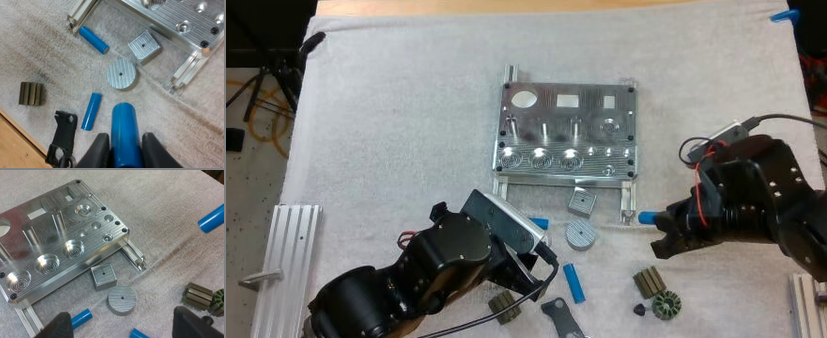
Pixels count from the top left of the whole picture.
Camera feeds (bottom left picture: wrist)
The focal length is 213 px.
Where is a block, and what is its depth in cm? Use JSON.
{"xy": [103, 276], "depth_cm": 39.1}
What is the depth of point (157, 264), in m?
0.44
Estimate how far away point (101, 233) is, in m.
0.40
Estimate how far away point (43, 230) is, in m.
0.40
